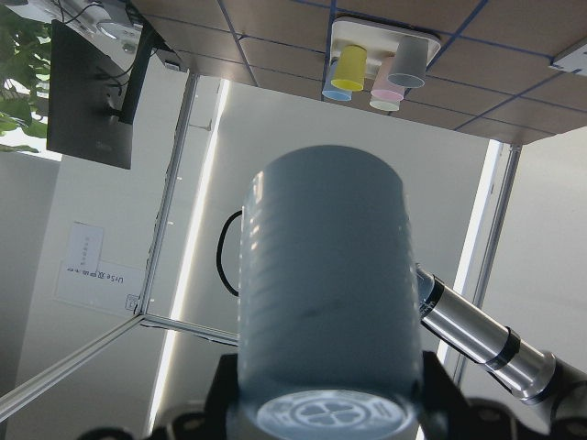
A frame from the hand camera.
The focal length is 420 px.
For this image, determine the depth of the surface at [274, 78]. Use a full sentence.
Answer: The estimated depth of the surface at [274, 78] from the camera is 53.9 in.
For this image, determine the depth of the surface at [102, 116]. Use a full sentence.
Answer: The estimated depth of the surface at [102, 116] from the camera is 49.0 in.
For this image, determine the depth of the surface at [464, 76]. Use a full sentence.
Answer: The estimated depth of the surface at [464, 76] from the camera is 39.6 in.
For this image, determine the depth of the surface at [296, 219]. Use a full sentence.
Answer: The estimated depth of the surface at [296, 219] from the camera is 5.7 in.
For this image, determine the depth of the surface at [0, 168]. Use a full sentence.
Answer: The estimated depth of the surface at [0, 168] from the camera is 102.9 in.
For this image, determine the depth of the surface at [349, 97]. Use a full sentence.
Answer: The estimated depth of the surface at [349, 97] from the camera is 43.1 in.
